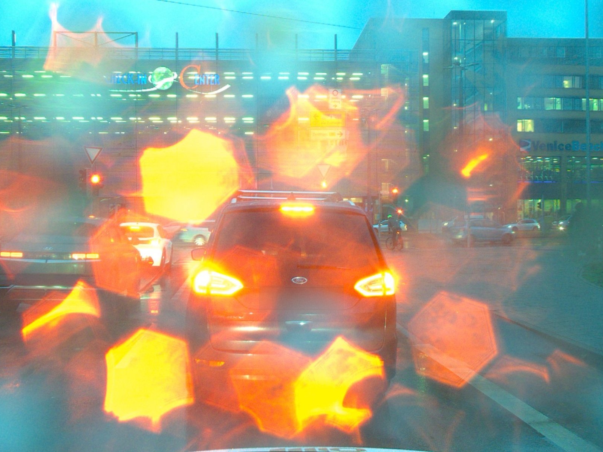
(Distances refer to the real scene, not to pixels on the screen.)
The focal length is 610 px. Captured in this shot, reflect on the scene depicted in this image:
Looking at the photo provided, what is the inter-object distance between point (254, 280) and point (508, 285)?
9.79m

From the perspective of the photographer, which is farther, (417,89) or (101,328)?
(417,89)

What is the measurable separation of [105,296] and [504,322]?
6.29 metres

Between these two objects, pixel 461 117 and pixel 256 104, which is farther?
pixel 461 117

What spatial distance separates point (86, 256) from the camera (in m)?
9.74

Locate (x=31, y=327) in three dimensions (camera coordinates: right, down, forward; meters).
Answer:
(-4.21, 1.51, 9.37)

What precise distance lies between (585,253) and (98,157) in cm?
1925

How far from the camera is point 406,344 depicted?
4.76 meters

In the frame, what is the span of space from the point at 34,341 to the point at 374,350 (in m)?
6.68

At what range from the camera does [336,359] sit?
4.68 metres

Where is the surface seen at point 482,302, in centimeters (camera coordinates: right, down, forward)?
(328, 132, 1112)

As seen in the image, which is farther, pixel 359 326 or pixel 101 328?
pixel 101 328

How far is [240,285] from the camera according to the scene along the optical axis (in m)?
4.71

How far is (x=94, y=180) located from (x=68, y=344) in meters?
16.8

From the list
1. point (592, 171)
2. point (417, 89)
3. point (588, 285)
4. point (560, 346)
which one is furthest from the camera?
point (417, 89)

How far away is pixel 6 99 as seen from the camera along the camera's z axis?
78.7 meters

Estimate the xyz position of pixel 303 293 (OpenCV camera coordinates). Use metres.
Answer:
(0.02, 0.50, 4.72)

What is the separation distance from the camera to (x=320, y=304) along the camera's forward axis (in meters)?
4.68

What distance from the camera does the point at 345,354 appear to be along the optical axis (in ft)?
15.3

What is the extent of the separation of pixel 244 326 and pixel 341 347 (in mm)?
758

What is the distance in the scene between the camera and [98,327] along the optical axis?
9.59m

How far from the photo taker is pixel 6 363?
9.32 m

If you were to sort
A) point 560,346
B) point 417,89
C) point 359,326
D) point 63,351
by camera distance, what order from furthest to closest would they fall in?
1. point 417,89
2. point 63,351
3. point 560,346
4. point 359,326
